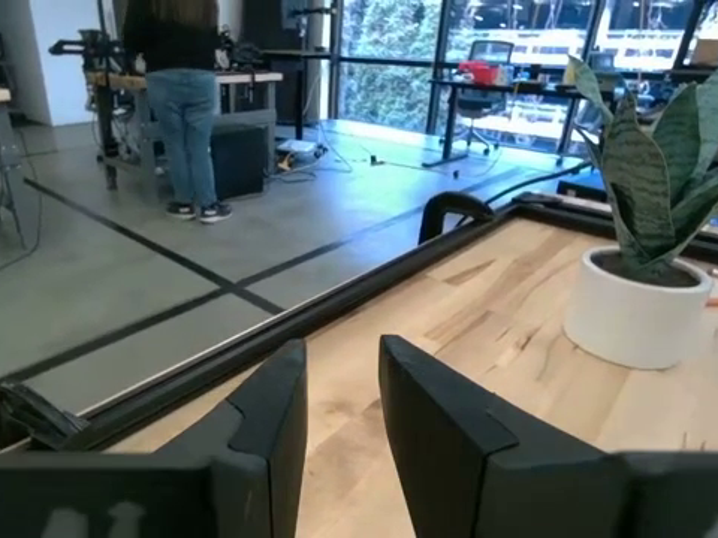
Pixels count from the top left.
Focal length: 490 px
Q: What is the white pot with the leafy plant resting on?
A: The light wooden tabletop
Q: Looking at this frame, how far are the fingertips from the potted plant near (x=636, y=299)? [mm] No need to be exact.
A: ~384 mm
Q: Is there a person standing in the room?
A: Yes, in the background
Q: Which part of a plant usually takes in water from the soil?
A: The roots
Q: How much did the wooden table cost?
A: The photo can't tell me what the table cost.
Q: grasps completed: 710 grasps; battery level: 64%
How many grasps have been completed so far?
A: 710 grasps
